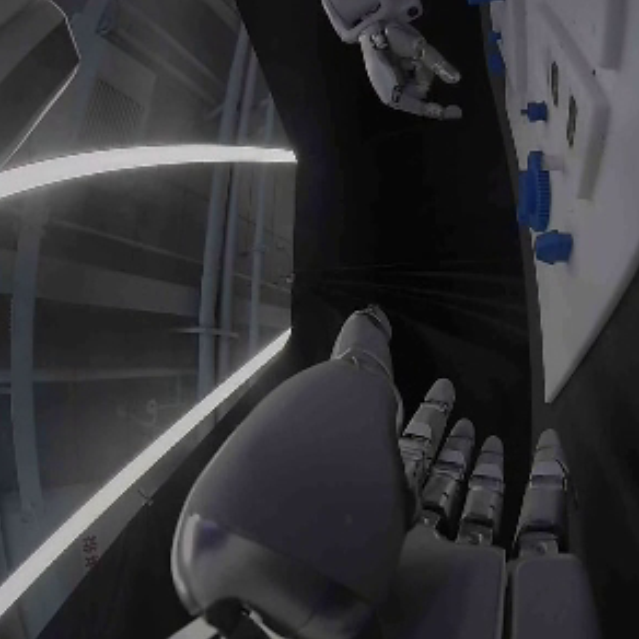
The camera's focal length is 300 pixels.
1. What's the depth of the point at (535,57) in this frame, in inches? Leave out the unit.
5.4
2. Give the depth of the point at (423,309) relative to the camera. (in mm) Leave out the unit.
1096
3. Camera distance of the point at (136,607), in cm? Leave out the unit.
55.2
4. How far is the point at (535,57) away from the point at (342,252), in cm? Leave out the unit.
128.9
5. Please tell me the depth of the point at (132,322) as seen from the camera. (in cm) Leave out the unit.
196.7
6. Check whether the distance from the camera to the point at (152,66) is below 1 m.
no
